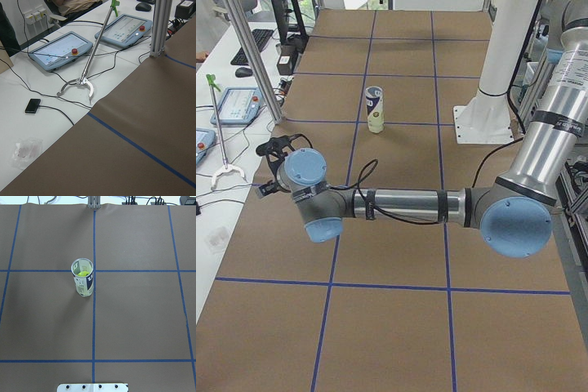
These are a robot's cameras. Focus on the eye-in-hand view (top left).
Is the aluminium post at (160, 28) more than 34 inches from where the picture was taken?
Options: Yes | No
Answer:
No
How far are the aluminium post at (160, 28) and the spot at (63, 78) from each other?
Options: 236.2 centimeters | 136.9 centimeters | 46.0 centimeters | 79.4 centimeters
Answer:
46.0 centimeters
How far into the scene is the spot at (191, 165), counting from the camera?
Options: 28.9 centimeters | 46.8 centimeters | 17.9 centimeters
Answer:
46.8 centimeters
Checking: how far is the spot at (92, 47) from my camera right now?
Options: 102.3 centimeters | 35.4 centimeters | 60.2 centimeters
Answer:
102.3 centimeters
